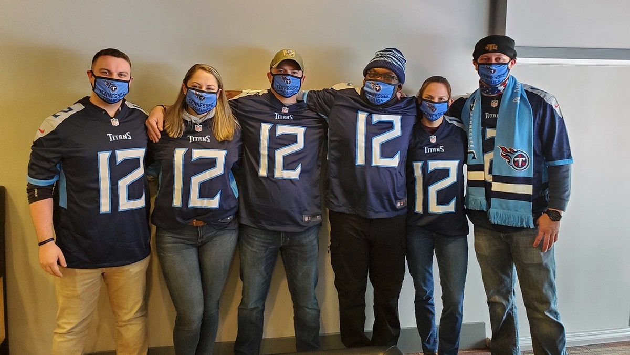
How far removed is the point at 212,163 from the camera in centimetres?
184

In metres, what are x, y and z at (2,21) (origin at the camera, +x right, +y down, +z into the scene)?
(-1.64, -0.81, 1.95)

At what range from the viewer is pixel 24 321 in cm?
214

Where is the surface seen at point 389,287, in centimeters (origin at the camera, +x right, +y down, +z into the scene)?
(41, 60, 204)

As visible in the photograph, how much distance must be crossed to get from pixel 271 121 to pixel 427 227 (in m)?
1.02

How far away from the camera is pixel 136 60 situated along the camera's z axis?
2.07 m

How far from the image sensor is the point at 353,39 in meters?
2.24

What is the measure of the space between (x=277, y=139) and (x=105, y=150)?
810mm

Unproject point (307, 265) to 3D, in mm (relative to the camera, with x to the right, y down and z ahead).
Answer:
(-42, 483, 2045)

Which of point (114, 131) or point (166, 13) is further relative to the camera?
point (166, 13)

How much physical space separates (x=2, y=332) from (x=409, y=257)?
233 cm

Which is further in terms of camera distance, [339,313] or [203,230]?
[339,313]

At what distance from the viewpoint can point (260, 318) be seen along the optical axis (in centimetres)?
206

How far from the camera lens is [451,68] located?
2.34 metres

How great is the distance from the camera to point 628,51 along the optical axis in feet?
7.75

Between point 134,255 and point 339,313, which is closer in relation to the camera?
point 134,255

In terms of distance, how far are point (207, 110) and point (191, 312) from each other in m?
1.02

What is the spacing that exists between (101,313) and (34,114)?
3.88 feet

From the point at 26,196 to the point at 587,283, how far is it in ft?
11.6

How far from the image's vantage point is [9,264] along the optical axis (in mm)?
2098

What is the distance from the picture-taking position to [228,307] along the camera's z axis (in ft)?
7.54
